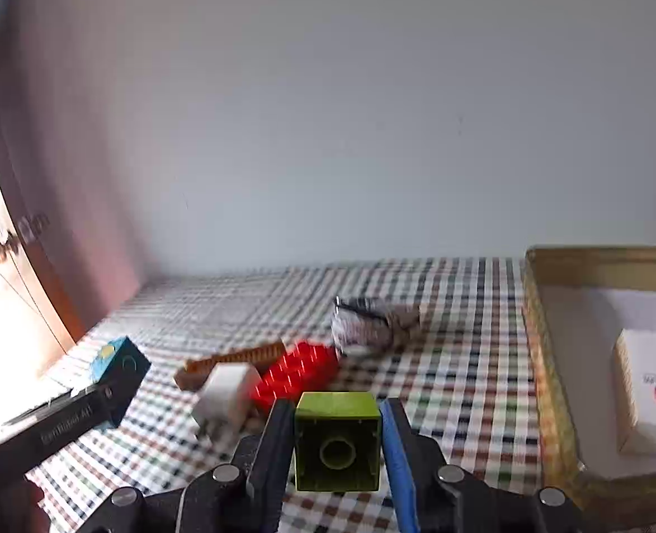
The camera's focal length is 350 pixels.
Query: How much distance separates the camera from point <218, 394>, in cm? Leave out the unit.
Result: 21.2
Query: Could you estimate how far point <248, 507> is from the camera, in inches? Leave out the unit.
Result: 2.4
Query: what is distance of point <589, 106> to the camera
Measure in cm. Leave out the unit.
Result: 21.6
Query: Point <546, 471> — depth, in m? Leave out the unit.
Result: 0.113
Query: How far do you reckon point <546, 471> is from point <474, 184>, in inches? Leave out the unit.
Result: 10.1
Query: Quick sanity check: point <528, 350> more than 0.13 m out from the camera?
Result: Yes
